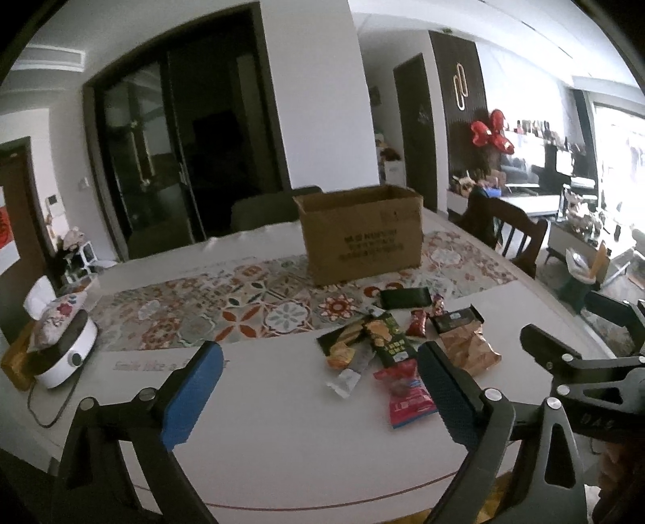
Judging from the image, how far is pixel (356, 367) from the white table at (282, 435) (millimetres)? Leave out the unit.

123

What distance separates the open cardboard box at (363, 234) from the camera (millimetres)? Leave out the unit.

442

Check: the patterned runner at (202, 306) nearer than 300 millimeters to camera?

no

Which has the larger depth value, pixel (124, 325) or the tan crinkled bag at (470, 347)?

pixel (124, 325)

